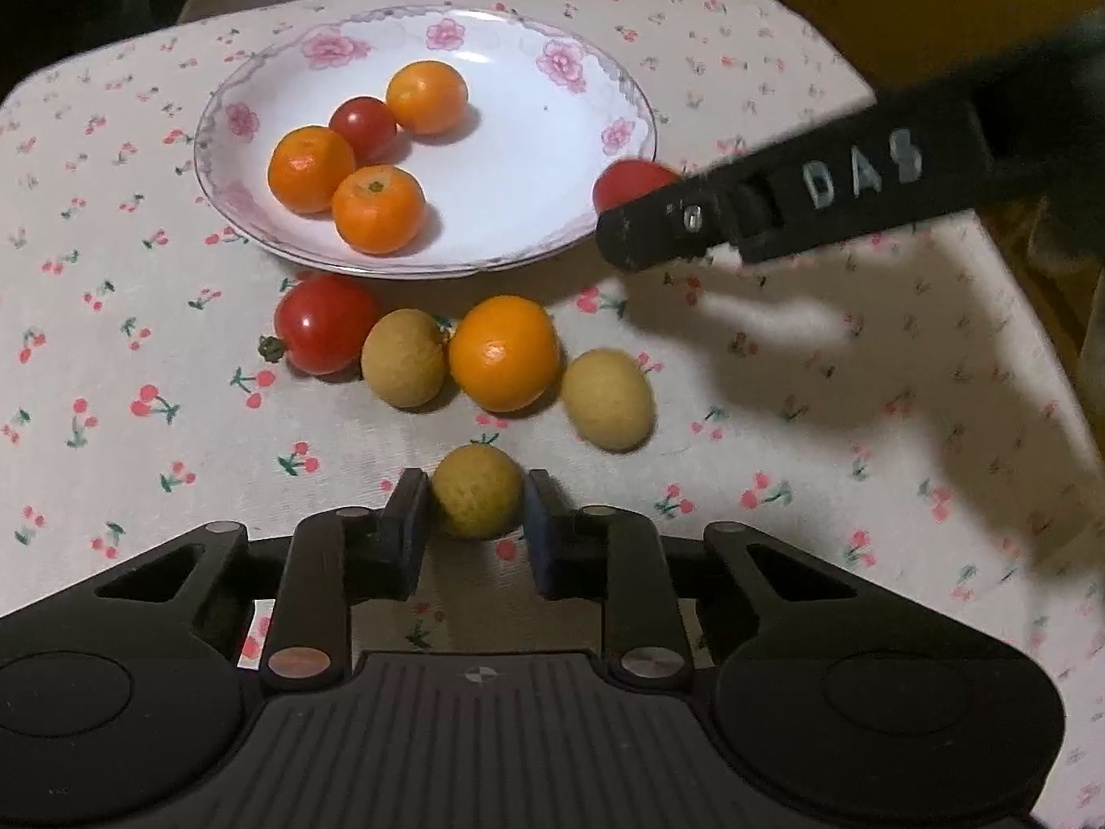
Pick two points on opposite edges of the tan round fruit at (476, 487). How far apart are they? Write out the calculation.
Physical size ≈ 2.5 cm
Edge pixels: (476, 443), (476, 541)
Size in pixels = 541 − 443 = 98 px
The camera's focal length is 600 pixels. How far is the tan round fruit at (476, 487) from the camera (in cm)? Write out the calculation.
Distance from the camera = focal length × physical size ÷ size in pixels = 600 × 2.5 ÷ 98 = 15.3 cm
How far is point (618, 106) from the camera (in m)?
0.239
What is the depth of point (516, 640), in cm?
15.2
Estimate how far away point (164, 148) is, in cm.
25.8
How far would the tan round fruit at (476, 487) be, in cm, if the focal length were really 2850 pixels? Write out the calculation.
Distance from the camera = focal length × physical size ÷ size in pixels = 2850 × 2.5 ÷ 98 = 72.7 cm
